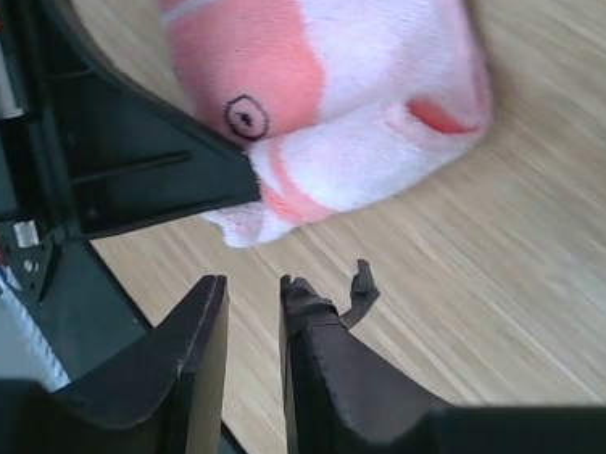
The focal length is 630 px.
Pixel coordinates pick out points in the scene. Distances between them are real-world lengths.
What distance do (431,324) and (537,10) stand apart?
117mm

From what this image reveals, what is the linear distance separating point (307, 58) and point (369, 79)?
0.093 ft

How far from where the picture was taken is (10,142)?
0.217m

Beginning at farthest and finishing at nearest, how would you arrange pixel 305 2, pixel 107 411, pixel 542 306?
pixel 305 2 → pixel 542 306 → pixel 107 411

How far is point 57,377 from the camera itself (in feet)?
1.491

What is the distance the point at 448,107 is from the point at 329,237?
0.267 ft

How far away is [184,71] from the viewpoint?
0.948ft

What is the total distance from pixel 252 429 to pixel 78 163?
0.170 meters

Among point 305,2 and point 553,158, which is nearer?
point 553,158

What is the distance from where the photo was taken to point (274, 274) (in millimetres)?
295

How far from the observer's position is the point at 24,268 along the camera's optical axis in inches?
17.84

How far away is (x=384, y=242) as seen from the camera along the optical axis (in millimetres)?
252

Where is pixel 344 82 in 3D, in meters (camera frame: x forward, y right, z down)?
(0.237, 0.015, -0.054)

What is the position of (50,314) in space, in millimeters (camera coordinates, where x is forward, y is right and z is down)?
(448, -183, 64)

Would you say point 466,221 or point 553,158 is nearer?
point 553,158

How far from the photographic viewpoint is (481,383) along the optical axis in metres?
0.236

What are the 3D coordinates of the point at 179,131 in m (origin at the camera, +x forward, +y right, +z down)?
(0.246, -0.049, -0.038)

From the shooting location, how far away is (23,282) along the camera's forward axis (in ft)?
1.510

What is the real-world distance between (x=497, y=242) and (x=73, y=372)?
0.330 metres

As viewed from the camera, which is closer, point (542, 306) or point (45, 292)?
point (542, 306)

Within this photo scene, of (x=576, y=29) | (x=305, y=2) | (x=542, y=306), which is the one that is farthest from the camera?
(x=305, y=2)

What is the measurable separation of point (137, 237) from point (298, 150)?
6.42 inches

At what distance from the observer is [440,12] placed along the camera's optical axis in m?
0.211
